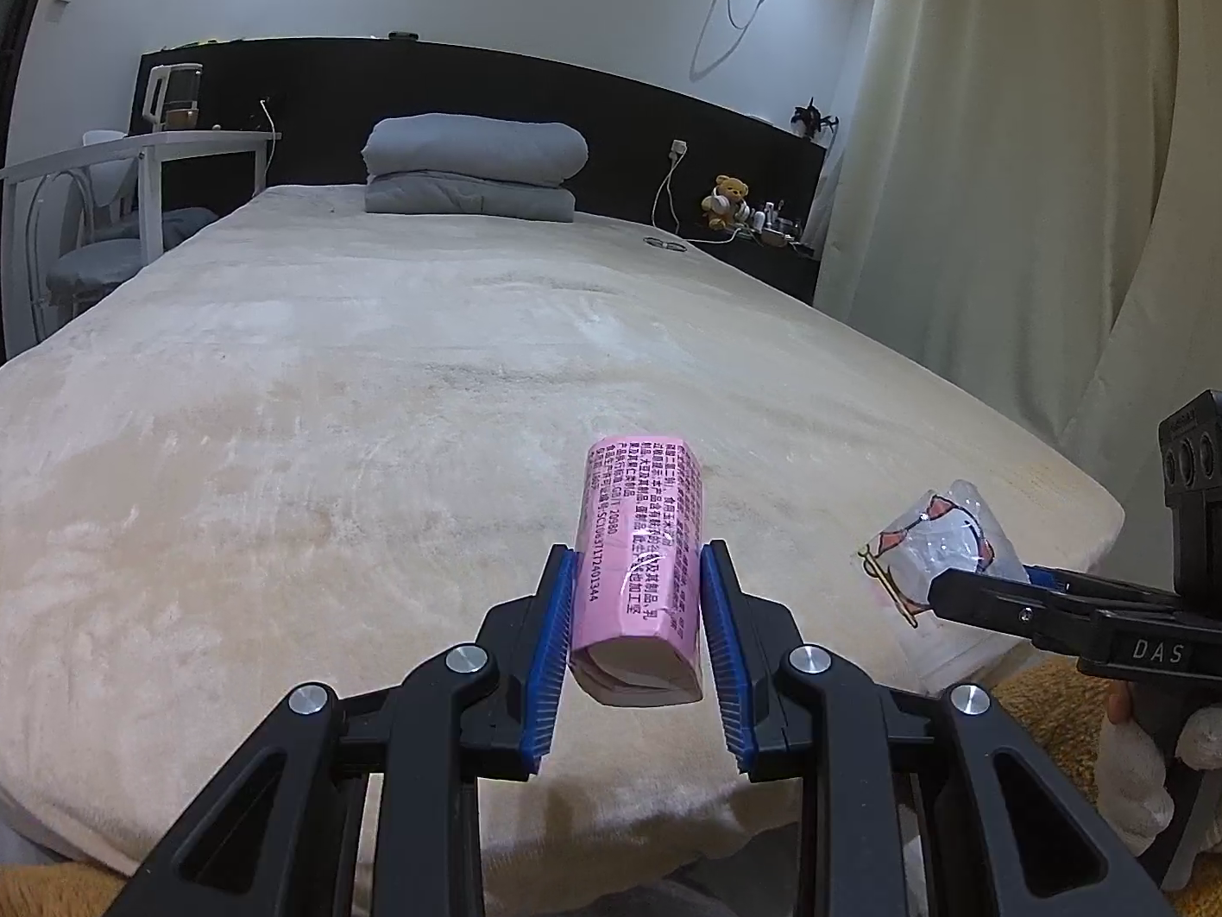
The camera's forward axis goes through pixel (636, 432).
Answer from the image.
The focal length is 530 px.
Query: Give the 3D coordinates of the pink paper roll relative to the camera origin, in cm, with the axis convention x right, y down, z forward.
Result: -0.1, 3.4, 9.8
